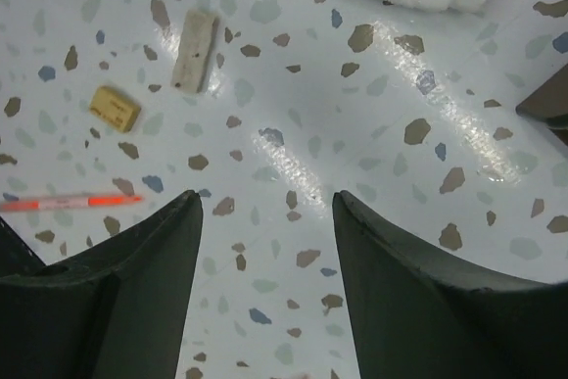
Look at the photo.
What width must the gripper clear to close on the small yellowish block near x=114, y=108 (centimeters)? The small yellowish block near x=114, y=108: about 2.5 cm.
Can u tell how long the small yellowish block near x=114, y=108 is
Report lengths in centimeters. It comes to about 3.6 cm.
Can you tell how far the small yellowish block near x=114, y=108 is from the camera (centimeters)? I'd estimate 28.2 cm.
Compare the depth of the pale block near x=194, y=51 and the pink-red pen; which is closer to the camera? Looks like the pale block.
